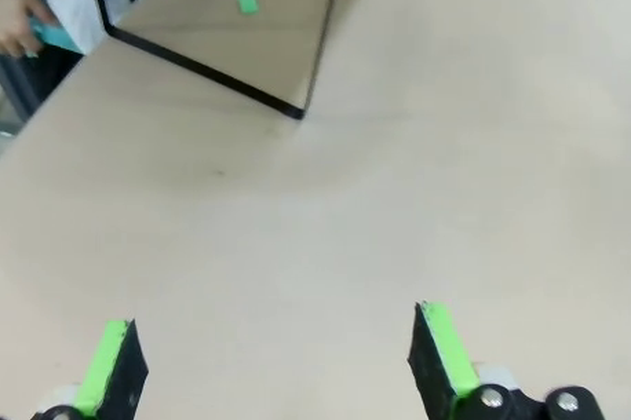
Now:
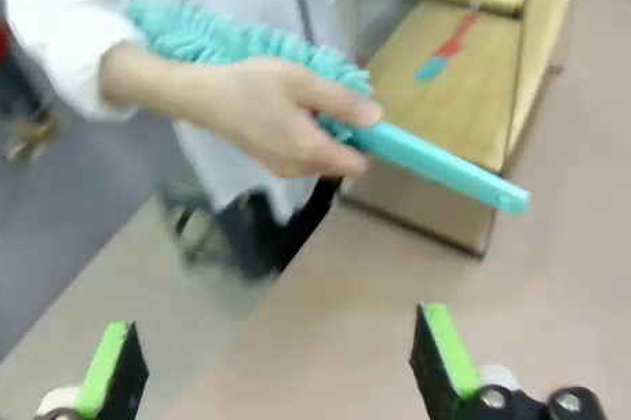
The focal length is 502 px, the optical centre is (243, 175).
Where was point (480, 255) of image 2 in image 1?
[298, 113]
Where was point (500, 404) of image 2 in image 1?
on the gripper
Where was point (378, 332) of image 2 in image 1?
[147, 216]
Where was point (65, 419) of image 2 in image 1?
on the gripper
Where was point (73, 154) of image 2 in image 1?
out of view
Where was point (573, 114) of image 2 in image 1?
out of view
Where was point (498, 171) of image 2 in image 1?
out of view
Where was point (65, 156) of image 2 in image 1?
out of view
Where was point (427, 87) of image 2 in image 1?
out of view
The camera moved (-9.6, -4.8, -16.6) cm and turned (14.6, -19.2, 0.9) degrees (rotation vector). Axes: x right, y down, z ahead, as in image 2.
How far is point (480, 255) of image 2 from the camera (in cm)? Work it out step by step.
In image 1: (298, 113)
Lens distortion: too large to triangulate
Depth by eye ≈ 54.9 cm
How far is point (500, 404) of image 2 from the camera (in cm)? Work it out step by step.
In image 1: it moves with the camera, so can't triangulate
Depth by eye ≈ 8.7 cm
